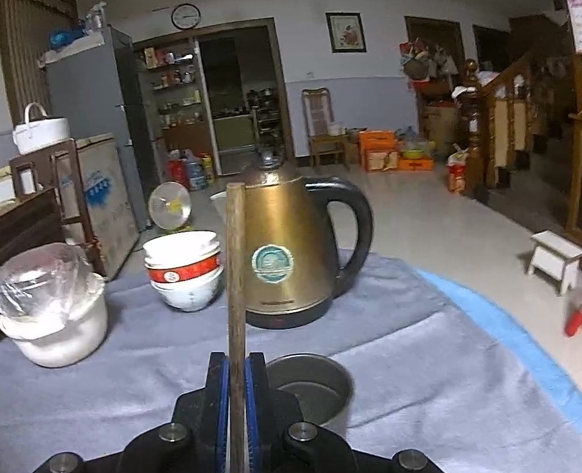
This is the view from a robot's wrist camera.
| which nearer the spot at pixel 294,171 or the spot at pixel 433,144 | The spot at pixel 294,171. |
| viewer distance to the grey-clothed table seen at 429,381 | 36.2 centimeters. |
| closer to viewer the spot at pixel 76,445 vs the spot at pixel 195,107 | The spot at pixel 76,445. |
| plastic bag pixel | 53,318 |
